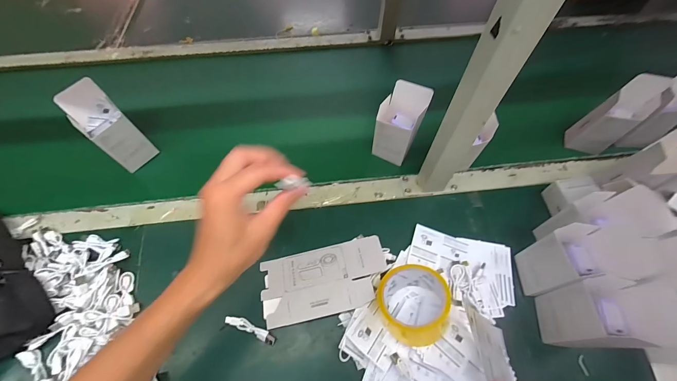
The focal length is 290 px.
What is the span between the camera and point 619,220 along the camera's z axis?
1.223ft

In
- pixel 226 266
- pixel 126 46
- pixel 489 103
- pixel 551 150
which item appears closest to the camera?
pixel 226 266

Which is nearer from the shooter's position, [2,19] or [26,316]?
[26,316]

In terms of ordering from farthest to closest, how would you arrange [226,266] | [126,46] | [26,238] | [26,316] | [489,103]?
1. [126,46]
2. [26,238]
3. [26,316]
4. [489,103]
5. [226,266]

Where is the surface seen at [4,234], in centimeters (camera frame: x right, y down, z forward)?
(-51.6, 6.8, 45.5)

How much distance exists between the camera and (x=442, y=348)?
1.254ft

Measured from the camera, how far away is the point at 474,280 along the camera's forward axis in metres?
0.43

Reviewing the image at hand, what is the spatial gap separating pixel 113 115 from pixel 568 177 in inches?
30.96

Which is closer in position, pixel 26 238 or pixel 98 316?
pixel 98 316

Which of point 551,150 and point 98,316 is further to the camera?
point 551,150

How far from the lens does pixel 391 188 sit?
529mm

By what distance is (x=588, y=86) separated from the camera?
1.729 ft

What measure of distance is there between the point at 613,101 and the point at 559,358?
1.357ft

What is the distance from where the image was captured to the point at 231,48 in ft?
2.34

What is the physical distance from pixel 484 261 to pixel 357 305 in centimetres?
21.3

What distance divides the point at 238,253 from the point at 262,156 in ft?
0.34

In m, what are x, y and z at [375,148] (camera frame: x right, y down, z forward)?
(0.069, -0.078, 0.543)

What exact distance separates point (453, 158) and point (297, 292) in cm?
30.3

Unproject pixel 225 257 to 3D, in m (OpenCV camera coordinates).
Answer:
(-0.106, 0.063, 0.277)

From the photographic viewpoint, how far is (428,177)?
1.604 feet

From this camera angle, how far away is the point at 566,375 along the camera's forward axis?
0.40 metres

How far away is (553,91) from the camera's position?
0.58m

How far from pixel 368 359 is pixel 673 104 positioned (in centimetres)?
63.5
